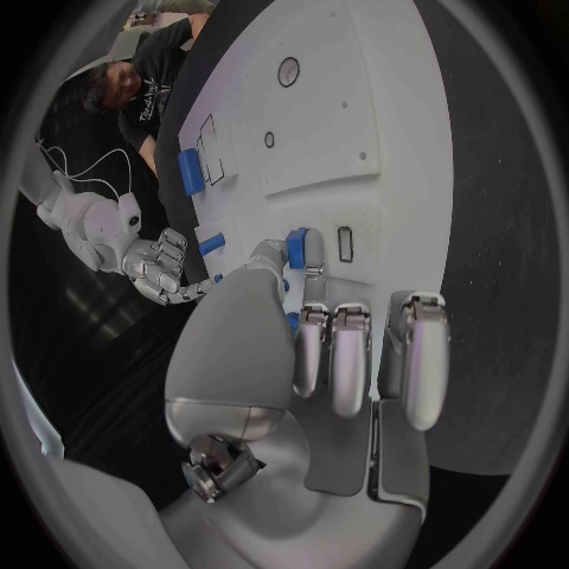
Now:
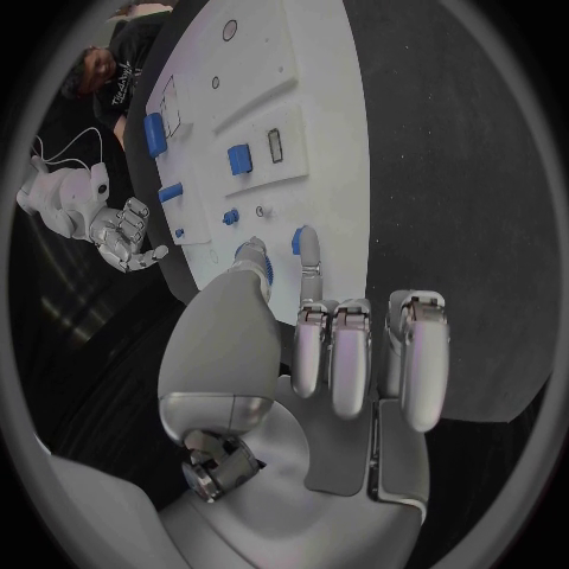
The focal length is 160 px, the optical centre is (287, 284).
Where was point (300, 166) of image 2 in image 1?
[371, 274]
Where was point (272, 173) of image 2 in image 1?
[338, 269]
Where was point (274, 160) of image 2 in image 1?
[342, 258]
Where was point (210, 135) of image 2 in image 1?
[260, 197]
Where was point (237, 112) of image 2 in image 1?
[299, 187]
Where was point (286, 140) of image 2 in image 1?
[359, 243]
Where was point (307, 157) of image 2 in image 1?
[378, 263]
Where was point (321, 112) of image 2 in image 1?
[402, 220]
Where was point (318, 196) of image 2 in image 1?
[382, 301]
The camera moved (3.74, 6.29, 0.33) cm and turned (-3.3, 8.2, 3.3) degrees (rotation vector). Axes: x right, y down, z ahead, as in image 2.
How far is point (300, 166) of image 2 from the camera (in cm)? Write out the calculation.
Same point in image 1: (371, 274)
Lens distortion: too large to triangulate
Estimated depth ≈ 12.1 cm
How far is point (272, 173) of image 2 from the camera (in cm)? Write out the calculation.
Same point in image 1: (338, 269)
Lens distortion: too large to triangulate
Estimated depth ≈ 13.6 cm
